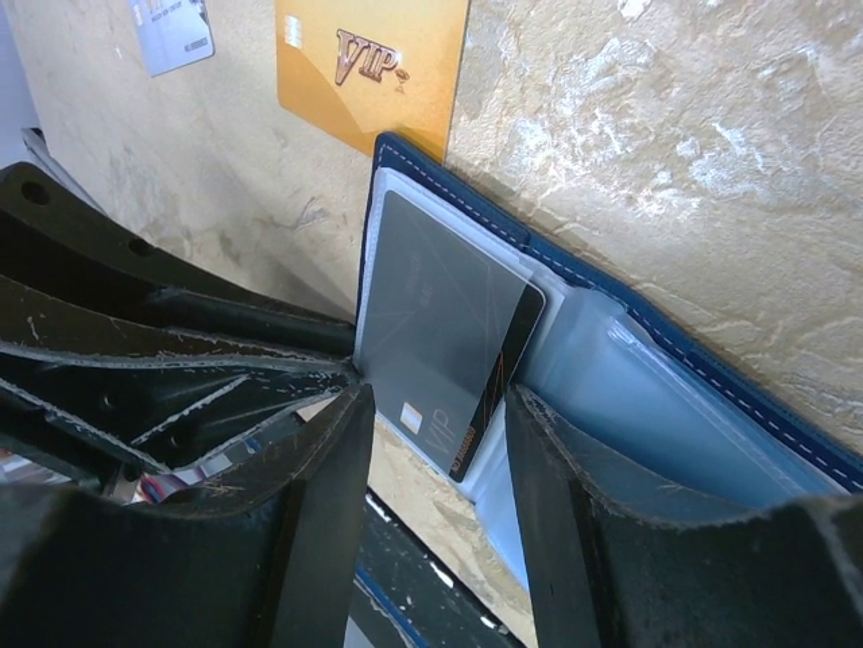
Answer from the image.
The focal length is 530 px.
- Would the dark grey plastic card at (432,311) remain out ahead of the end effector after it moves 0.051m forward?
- no
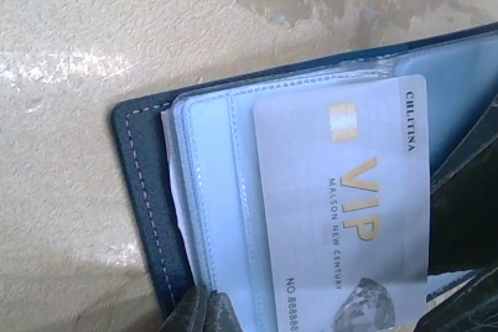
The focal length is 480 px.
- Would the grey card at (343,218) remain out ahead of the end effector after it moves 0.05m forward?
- no
